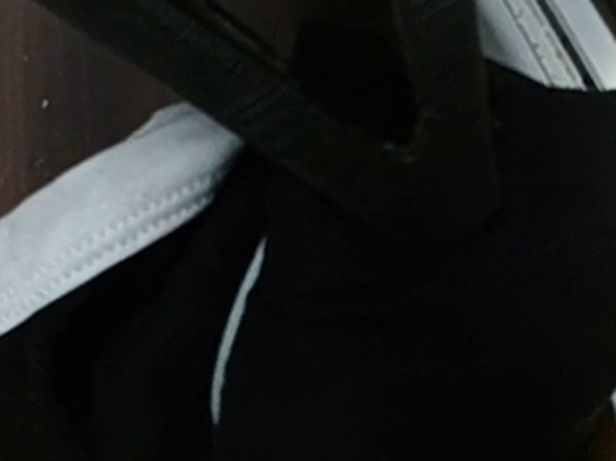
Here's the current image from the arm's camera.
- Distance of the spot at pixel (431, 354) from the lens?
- around 0.08 m
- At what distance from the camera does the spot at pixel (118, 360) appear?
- around 0.11 m
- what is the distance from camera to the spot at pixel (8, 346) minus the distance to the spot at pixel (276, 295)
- around 0.02 m
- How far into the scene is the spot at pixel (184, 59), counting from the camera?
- around 0.08 m
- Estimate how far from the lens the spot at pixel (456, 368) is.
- around 0.08 m
